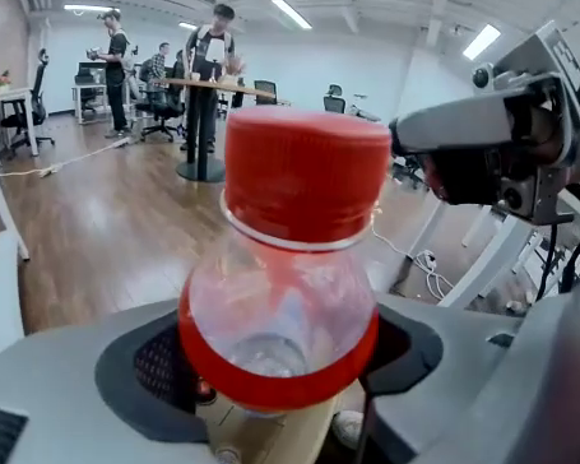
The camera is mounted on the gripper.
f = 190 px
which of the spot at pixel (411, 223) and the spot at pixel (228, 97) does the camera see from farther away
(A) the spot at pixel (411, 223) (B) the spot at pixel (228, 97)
B

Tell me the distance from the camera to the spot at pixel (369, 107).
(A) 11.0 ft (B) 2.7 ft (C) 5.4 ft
A

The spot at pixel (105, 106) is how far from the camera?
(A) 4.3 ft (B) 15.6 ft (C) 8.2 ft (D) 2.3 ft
C

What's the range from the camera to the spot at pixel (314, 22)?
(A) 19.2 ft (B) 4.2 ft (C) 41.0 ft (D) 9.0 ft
D

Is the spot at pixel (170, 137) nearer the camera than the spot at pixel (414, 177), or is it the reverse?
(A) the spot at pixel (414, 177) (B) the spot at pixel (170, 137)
B

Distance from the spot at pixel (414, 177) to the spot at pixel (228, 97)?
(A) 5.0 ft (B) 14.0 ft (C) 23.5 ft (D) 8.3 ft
B

